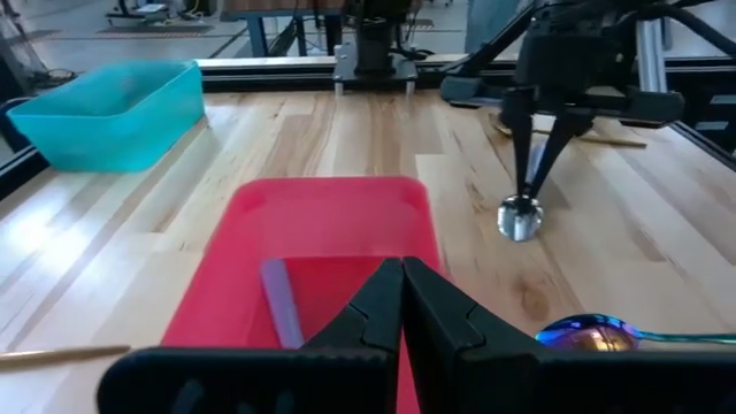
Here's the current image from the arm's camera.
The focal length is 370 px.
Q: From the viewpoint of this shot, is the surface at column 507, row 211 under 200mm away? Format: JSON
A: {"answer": false}
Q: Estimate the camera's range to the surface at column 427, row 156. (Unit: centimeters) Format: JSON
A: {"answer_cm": 41.1}
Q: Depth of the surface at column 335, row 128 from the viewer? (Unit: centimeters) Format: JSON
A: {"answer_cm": 47.3}
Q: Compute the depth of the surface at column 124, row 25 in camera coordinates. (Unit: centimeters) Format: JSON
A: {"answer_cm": 490.2}
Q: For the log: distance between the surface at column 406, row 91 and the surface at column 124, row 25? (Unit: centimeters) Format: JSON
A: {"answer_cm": 592.1}
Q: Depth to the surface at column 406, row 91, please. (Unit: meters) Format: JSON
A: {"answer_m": 0.567}
